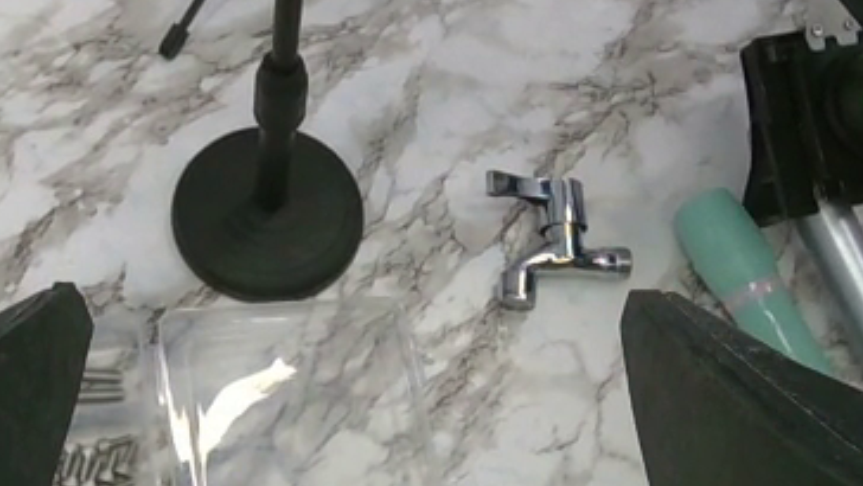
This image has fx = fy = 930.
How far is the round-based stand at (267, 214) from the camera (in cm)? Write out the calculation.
Actual size ≈ 10.7 cm
Endpoints: (174, 214), (361, 214)
Size in pixels = 361 - 174 = 187 px
Depth = focal length · actual size / size in pixels = 930 · 10.7 / 187 = 53.2 cm
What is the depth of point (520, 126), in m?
0.605
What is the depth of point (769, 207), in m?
0.546
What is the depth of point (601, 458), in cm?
51.0
